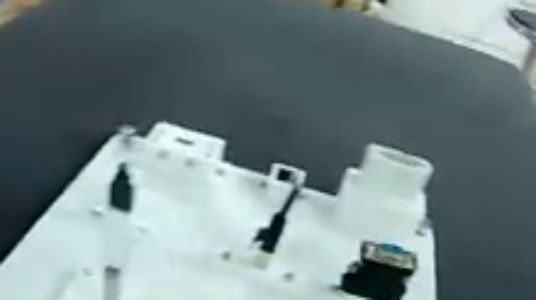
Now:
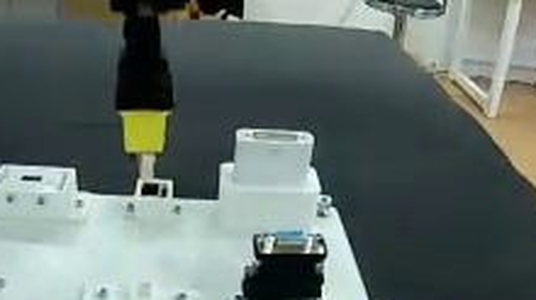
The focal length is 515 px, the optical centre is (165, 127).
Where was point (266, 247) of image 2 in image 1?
[369, 253]
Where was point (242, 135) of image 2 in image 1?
[372, 150]
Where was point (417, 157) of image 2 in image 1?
[513, 202]
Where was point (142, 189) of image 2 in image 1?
[277, 173]
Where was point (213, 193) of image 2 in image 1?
[334, 190]
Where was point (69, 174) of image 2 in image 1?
[218, 144]
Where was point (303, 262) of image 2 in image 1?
[394, 273]
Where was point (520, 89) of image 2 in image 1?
out of view
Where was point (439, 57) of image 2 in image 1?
out of view
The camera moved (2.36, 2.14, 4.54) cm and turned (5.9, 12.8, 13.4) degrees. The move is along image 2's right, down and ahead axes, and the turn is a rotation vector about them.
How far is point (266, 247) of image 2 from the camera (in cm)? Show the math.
In image 1: (369, 253)
Lens distortion: too large to triangulate
Depth by eye ≈ 22.9 cm
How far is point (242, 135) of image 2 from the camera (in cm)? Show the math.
In image 1: (372, 150)
Lens distortion: too large to triangulate
Depth by eye ≈ 29.3 cm
